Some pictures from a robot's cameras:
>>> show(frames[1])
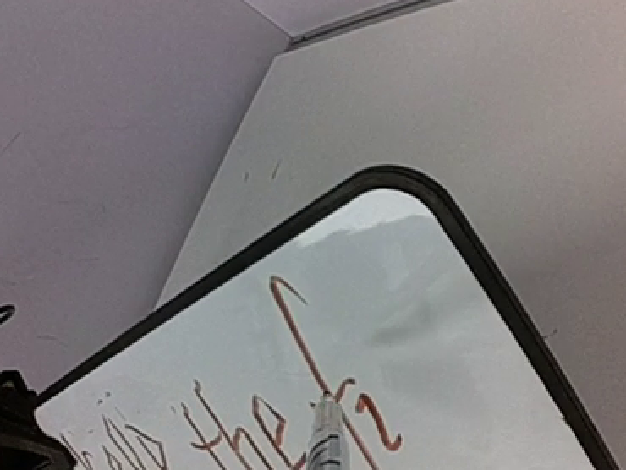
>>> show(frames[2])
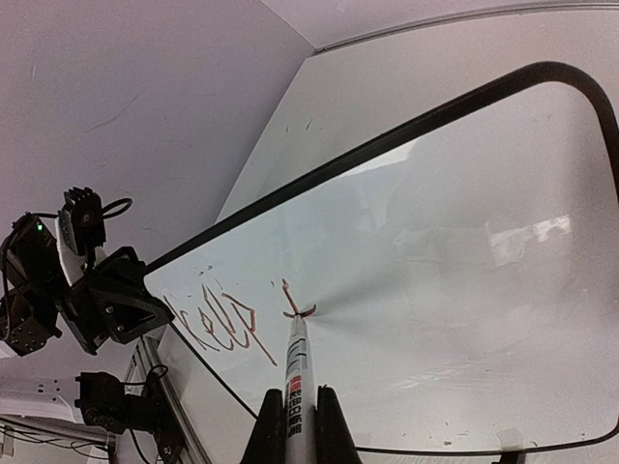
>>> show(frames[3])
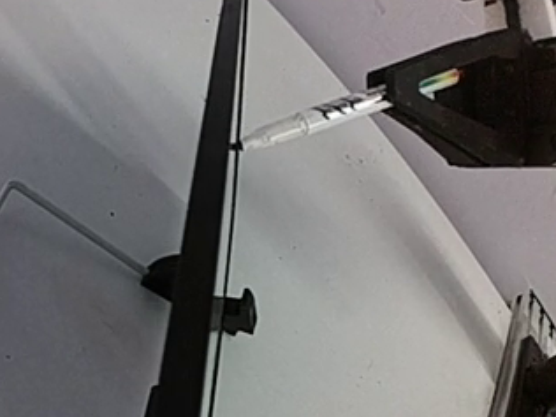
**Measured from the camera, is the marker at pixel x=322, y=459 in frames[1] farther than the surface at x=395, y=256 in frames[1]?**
nope

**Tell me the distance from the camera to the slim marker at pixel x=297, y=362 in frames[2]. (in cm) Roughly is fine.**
11 cm.

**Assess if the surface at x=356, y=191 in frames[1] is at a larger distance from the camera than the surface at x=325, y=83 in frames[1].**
nope

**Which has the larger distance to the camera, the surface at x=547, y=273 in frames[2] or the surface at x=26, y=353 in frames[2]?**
The surface at x=26, y=353 in frames[2].

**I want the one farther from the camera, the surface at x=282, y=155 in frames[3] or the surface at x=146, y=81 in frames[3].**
Looks like the surface at x=282, y=155 in frames[3].

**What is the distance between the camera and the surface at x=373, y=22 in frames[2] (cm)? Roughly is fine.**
Depth: 53 cm.

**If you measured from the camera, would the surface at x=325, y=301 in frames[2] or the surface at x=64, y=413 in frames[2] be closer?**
I'd say the surface at x=325, y=301 in frames[2].

